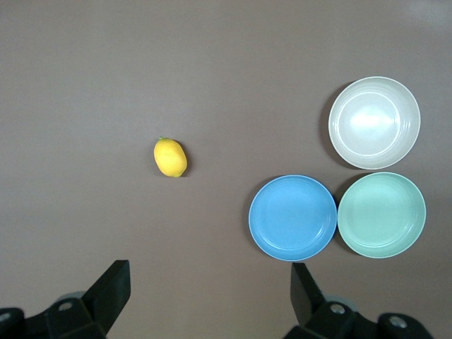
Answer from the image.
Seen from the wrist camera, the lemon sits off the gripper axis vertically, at 5.9 cm up.
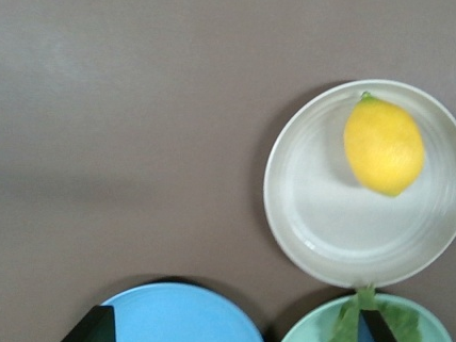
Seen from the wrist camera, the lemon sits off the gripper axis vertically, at 7.7 cm up.
